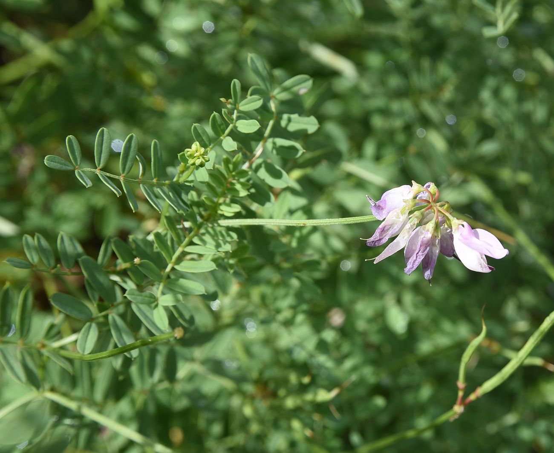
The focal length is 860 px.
(1) Compute the depth of point x=439, y=245 in camera coordinates. (Unit: cm) Return JSON.
Solution: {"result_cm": 21.2}
(2) Compute the depth of the oval green leaflet seen at x=71, y=306 in camera coordinates. (Unit: cm) Return JSON.
Solution: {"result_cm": 24.0}
(3) Check which of point x=349, y=302 and the pink and purple flower cluster seen at x=428, y=231 is farther from the camera. Return JSON.
Solution: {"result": "point x=349, y=302"}
(4) Tell me: point x=234, y=358 or the purple keel petal seen at x=398, y=242, which is nearer the camera? Return JSON.
Solution: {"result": "purple keel petal seen at x=398, y=242"}
(5) which one is more distant point x=321, y=365 or the green stem seen at x=295, y=222
Return JSON.
Solution: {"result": "point x=321, y=365"}
